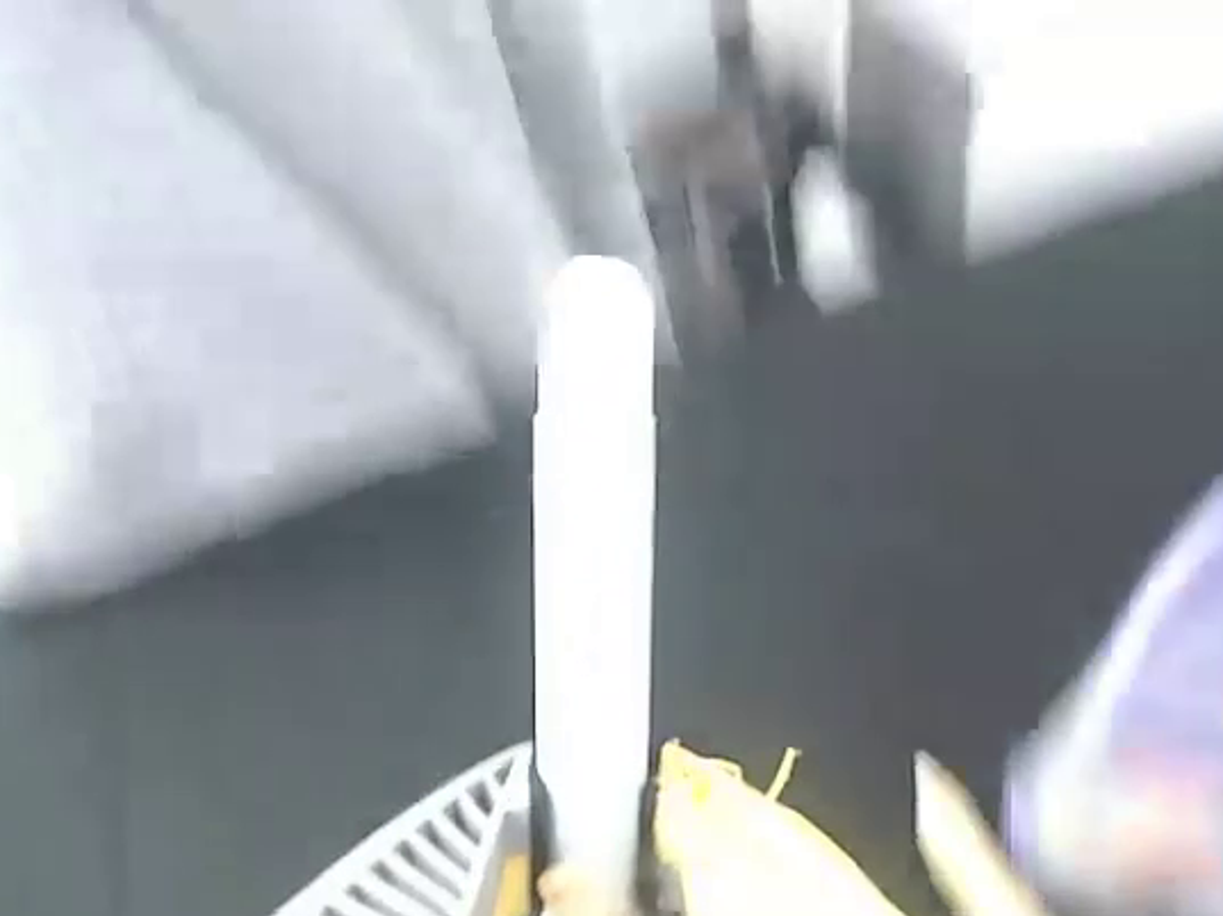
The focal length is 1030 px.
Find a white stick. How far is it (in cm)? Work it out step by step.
Pixel: (595, 377)
Edge pixels: (536, 675), (647, 675)
Size in pixels = 647 − 536 = 111 px
Real size ≈ 1.4 cm
Distance from the camera = focal length × real size ÷ size in pixels = 1030 × 1.4 ÷ 111 = 13.0 cm
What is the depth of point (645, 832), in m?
0.129
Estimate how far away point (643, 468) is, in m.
0.124
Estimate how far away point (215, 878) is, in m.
0.343
